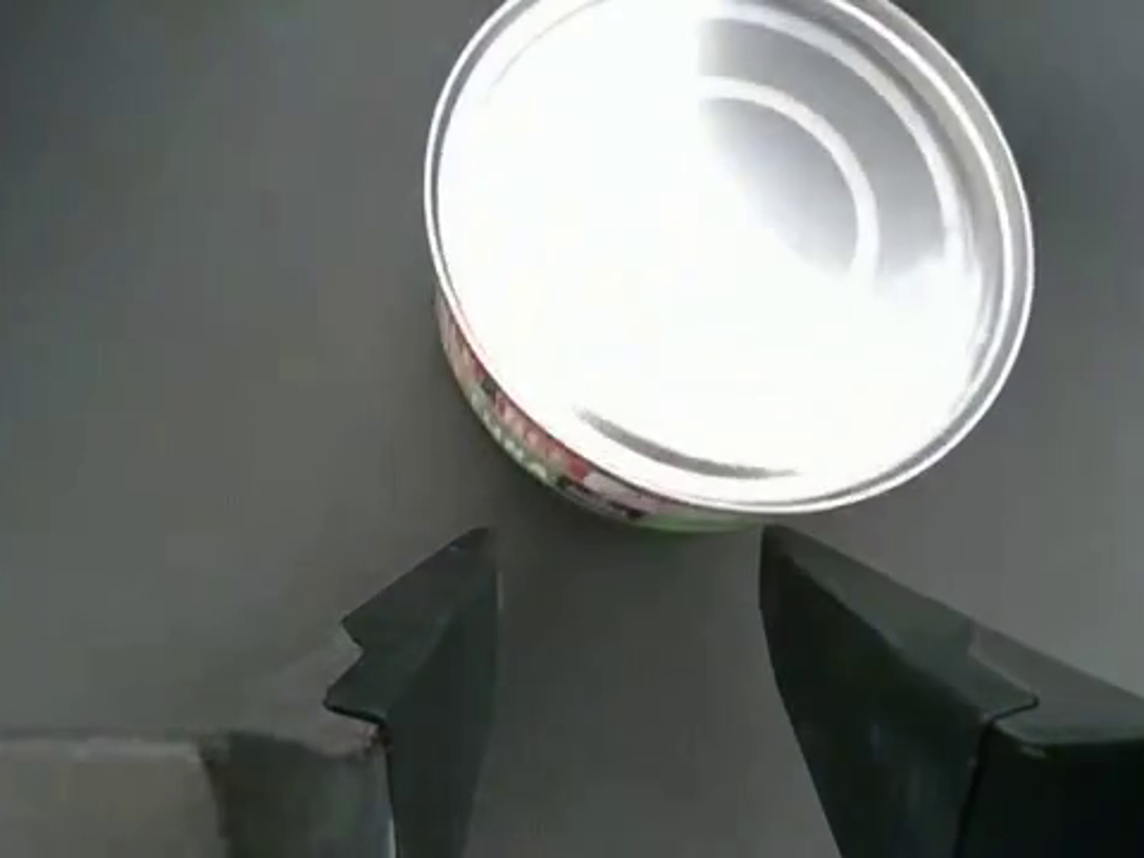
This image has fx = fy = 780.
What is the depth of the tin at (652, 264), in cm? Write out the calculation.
Real size: about 7.8 cm
Opposite edges: (434, 264), (1030, 264)
Size in pixels = 1030 - 434 = 596 px
Depth = focal length * real size / size in pixels = 780 * 7.8 / 596 = 10.2 cm
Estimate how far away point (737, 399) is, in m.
0.096
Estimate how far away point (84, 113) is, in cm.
12.9
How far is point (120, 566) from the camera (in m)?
0.113
